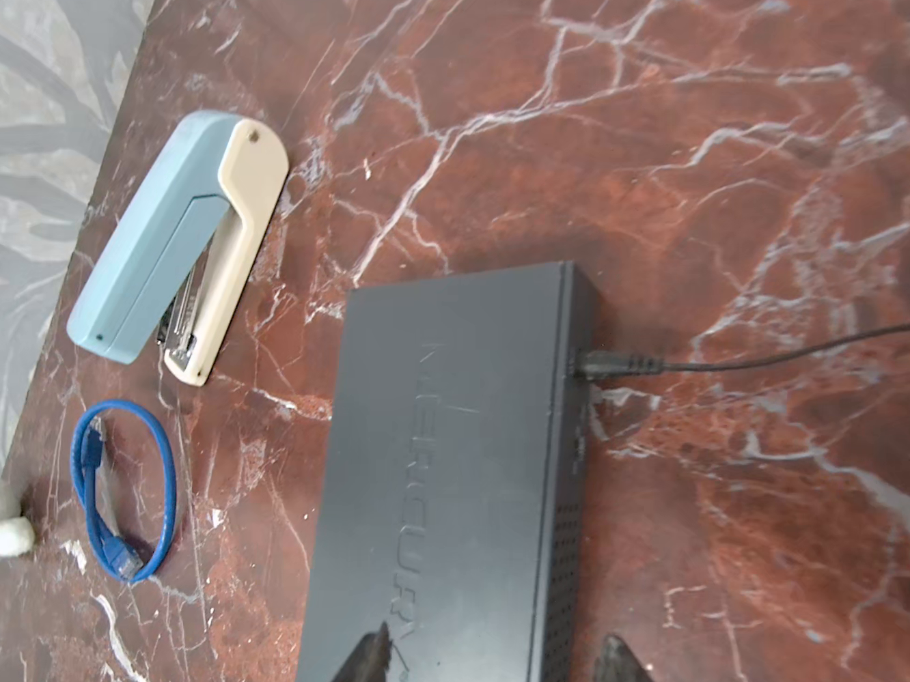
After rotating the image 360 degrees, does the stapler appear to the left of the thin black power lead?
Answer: yes
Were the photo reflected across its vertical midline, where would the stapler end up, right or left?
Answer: right
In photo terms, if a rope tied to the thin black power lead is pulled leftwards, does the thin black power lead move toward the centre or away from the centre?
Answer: toward the centre
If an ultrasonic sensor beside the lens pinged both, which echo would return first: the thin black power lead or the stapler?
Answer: the thin black power lead
